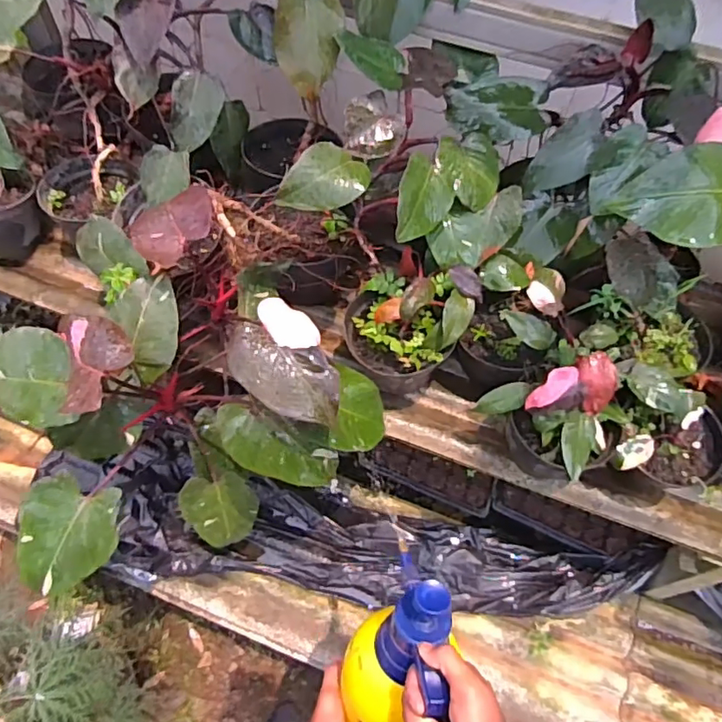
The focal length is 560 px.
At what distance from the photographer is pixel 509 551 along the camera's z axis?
3.641 feet

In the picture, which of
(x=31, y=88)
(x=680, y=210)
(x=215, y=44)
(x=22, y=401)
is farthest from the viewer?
(x=215, y=44)

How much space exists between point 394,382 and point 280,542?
45.0 cm

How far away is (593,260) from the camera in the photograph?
3.054ft

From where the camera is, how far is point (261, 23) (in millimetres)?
959

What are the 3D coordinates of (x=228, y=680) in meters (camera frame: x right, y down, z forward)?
(-0.317, 0.769, 1.349)

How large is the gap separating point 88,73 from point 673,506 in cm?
126.6

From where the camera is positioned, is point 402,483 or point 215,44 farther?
point 215,44

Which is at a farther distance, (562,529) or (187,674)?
(187,674)

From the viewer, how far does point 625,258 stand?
83.7 cm

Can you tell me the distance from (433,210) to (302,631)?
31.10 inches

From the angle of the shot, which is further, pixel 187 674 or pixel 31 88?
pixel 187 674

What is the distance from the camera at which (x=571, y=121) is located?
837 millimetres

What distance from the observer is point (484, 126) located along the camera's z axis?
2.846 ft

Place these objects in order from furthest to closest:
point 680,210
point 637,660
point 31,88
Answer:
1. point 31,88
2. point 637,660
3. point 680,210

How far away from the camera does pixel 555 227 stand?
0.917 meters

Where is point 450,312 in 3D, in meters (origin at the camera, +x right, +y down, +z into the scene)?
(0.134, -0.072, 0.844)

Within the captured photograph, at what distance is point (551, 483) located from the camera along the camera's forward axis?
2.958 ft

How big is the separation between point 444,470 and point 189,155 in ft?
2.491

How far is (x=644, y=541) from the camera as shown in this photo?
1.052 m

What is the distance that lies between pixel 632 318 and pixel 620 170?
0.228 meters

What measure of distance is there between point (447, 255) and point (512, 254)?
0.422ft

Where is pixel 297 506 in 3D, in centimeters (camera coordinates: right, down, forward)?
(-13.1, 29.8, 115.5)
